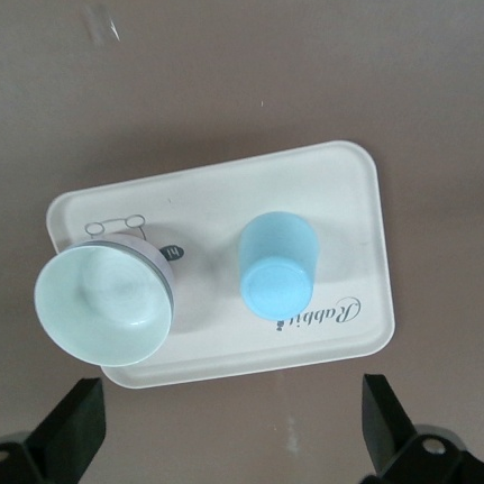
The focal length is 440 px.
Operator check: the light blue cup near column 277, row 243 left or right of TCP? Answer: Right
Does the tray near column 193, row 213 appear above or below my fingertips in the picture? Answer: Above
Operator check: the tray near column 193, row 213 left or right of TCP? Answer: Left
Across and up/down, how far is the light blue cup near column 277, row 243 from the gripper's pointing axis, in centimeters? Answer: Right by 2.2 cm and up by 2.7 cm
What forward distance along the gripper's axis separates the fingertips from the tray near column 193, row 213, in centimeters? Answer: 24.4 cm
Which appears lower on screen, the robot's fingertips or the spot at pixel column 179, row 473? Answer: The spot at pixel column 179, row 473
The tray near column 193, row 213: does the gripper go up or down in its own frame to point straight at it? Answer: Up
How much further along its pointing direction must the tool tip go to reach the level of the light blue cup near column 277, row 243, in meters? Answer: 0.188 m
